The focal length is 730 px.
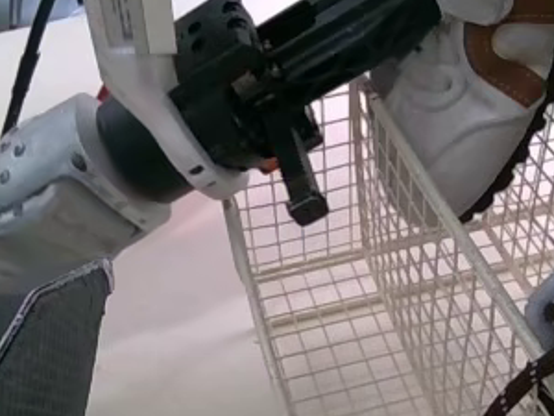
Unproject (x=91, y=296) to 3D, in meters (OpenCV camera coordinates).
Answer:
(-0.026, 0.012, 0.099)

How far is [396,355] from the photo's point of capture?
13.99 inches

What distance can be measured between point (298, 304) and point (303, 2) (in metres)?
0.18

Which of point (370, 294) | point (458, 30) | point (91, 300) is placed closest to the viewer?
point (91, 300)

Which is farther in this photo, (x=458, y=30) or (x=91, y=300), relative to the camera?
(x=458, y=30)

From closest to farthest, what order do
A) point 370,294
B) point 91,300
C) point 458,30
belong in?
point 91,300 < point 458,30 < point 370,294

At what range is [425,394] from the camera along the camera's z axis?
335mm

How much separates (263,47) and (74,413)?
6.70 inches

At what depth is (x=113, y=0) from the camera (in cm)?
21.1

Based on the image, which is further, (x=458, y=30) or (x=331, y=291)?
(x=331, y=291)

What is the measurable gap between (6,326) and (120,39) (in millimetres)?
158

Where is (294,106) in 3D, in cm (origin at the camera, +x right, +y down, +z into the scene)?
(0.5, -3.3, 24.0)

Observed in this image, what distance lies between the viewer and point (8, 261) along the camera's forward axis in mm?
264

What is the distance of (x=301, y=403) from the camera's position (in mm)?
338

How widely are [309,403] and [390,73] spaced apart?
0.17 metres

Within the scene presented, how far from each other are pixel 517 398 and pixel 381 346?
19.5 centimetres

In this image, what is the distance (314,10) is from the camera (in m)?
0.24

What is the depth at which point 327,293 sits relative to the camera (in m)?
0.39

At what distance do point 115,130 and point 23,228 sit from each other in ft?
0.15

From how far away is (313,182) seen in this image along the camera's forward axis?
0.775 ft

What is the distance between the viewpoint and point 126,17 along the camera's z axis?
21.5 cm

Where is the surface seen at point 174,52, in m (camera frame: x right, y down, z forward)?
(-0.031, -0.047, 0.224)
